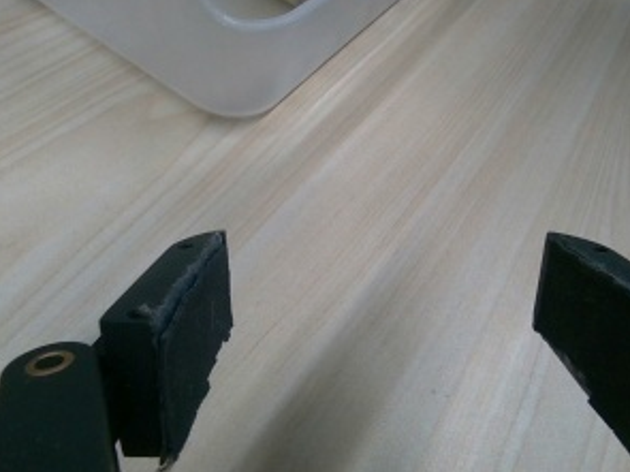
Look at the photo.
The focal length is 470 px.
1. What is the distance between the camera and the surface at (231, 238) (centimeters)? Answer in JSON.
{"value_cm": 15.9}
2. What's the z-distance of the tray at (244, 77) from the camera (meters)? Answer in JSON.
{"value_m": 0.156}
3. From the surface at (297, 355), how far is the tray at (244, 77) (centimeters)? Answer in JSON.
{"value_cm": 9.2}
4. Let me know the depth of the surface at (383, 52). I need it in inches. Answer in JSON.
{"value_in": 8.7}
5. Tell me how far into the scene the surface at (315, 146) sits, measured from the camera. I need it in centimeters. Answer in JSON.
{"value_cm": 18.4}
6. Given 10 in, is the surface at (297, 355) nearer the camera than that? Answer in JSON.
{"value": true}
